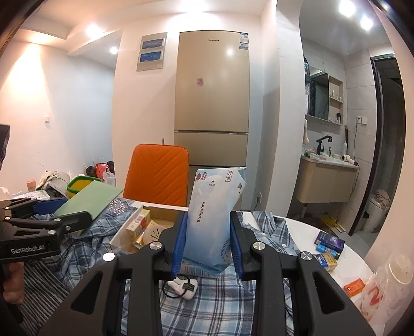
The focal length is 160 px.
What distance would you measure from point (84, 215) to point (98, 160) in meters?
3.452

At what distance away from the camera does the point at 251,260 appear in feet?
0.220

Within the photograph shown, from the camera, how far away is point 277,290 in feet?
0.143

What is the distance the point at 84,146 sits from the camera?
2.366 m

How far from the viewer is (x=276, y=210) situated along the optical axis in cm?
129.5

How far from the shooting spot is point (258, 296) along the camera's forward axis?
45 millimetres

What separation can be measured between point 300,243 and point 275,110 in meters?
1.089

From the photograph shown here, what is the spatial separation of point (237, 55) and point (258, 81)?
602mm

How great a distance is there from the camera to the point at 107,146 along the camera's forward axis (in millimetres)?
2955

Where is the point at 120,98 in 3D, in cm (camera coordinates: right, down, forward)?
(-97.4, -85.4, 146.4)

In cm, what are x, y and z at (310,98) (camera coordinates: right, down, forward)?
(112.0, -81.2, 130.1)

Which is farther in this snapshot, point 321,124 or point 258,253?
point 321,124

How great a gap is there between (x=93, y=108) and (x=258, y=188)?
322.3 cm

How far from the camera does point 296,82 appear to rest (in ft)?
3.138

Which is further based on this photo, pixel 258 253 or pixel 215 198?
pixel 215 198

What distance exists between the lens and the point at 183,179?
0.686m

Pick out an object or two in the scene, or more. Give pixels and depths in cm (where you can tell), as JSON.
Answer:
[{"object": "open cardboard box", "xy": [155, 222]}, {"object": "light blue Babycare packet", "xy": [212, 220], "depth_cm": 10.0}, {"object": "counter", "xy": [305, 227], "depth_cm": 42.4}]
